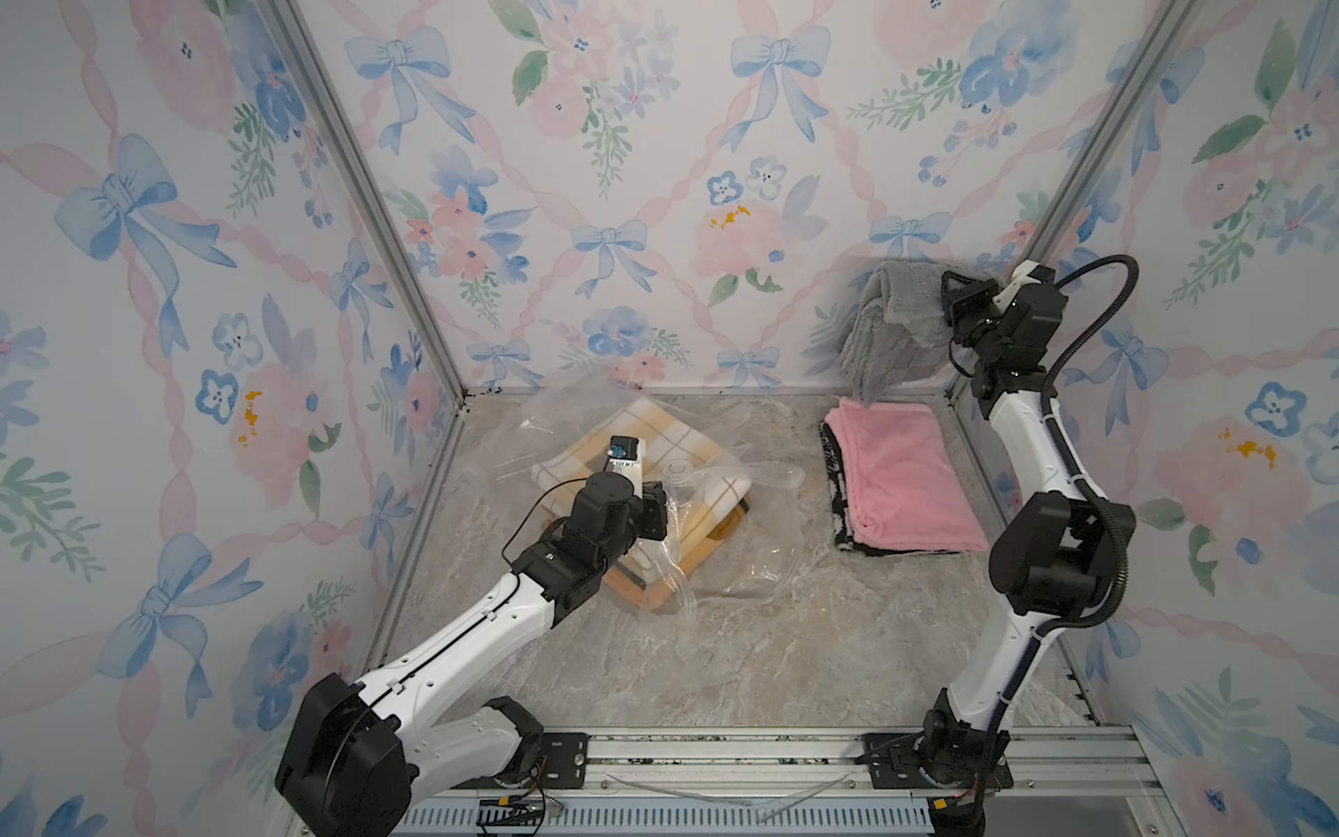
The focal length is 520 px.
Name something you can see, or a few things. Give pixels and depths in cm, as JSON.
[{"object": "black white patterned blanket", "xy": [832, 450], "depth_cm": 108.5}]
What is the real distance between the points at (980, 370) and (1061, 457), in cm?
17.3
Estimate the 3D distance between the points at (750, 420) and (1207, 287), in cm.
74.5
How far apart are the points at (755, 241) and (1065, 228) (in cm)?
54.4
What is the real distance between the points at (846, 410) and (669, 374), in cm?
41.4
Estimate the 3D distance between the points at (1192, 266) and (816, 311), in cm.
57.4
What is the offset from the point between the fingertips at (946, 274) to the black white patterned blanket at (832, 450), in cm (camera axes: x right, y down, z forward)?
-11.4, 28.9, 23.9
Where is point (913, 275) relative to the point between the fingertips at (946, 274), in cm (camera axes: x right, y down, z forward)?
-5.8, 0.6, -1.1
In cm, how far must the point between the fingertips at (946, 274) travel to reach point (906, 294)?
7.7
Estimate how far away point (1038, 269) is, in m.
0.769
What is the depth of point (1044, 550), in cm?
53.2
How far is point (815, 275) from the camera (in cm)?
104.8
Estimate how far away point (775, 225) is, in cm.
96.1
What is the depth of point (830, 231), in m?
0.976
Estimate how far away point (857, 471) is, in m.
0.996
